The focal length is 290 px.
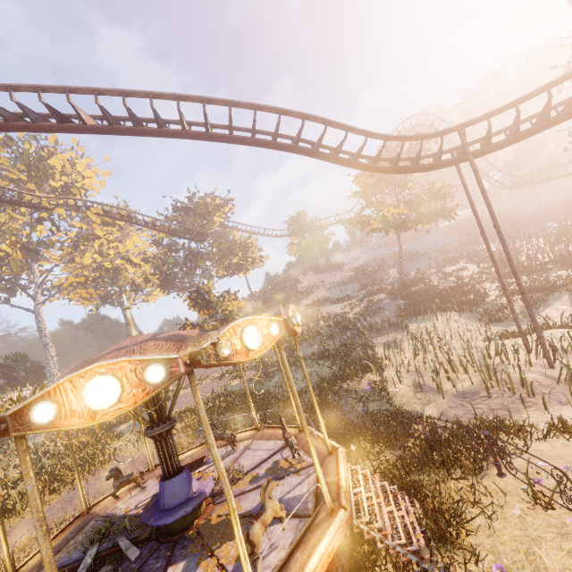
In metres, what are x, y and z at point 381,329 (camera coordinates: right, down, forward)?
(7.15, 3.25, 21.47)

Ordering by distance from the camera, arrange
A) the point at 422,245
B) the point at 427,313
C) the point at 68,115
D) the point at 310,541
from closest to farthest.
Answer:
the point at 310,541 < the point at 68,115 < the point at 427,313 < the point at 422,245

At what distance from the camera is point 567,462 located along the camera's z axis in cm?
639

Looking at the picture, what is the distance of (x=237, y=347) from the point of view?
430cm

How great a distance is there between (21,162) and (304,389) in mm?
40156

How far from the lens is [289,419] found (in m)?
13.6

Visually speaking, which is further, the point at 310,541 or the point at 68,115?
the point at 68,115

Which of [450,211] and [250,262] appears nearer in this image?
[450,211]

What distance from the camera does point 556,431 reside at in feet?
23.7

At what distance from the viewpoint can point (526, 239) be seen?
1253 inches

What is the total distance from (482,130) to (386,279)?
45.7 m

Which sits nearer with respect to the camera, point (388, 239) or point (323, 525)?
point (323, 525)

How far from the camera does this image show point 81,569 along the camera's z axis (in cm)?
595

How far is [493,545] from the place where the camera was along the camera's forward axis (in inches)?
202

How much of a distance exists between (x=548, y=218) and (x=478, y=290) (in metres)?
26.3

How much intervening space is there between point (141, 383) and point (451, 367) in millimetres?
12587

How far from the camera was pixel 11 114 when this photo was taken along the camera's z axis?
35.1ft

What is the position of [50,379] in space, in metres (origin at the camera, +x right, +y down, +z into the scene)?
(-27.30, 10.83, 33.16)

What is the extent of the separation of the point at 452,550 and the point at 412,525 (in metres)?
0.75

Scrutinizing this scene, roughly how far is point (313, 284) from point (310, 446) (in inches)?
1766

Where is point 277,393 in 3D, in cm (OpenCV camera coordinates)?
(-48, 607, 1611)

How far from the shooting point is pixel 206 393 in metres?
19.7

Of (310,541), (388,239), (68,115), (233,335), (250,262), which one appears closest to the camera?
(233,335)
